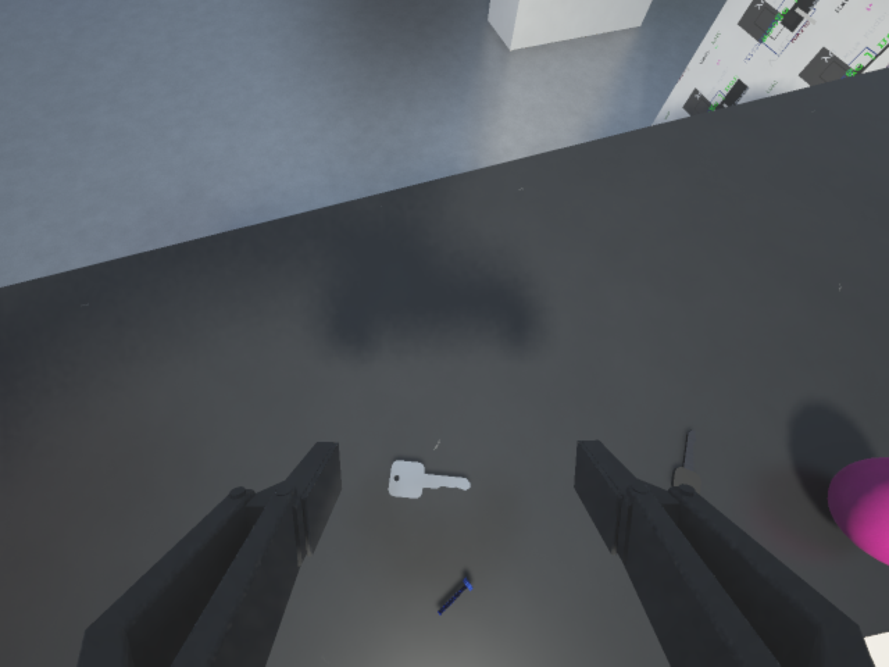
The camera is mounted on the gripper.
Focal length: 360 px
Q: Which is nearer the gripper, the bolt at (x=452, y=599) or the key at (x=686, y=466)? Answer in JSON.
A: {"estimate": "bolt"}
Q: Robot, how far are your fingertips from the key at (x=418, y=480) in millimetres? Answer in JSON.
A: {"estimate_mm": 104}
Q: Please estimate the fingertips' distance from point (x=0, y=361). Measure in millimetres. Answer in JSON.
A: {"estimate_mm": 361}
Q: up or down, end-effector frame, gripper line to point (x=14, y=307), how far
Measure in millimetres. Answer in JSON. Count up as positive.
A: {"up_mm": 49}
